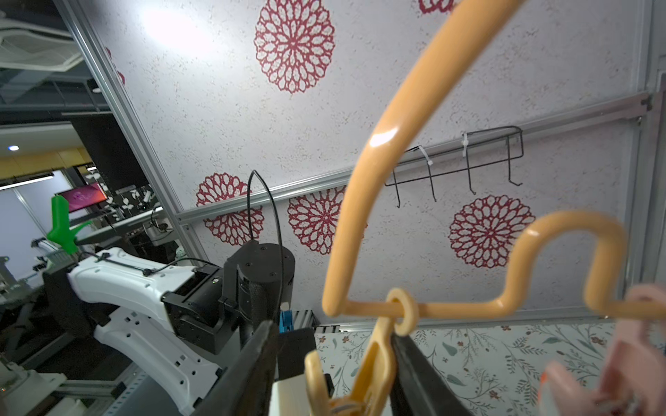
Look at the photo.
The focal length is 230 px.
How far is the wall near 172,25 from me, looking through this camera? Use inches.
Around 20.1 inches

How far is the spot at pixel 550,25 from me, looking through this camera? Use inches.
Around 15.0 inches

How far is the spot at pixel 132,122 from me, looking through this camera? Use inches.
Around 24.1 inches

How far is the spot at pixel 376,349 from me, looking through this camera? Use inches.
Around 3.4 inches

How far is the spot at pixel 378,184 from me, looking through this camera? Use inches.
Around 2.4 inches

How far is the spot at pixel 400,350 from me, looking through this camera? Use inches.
Around 3.0 inches

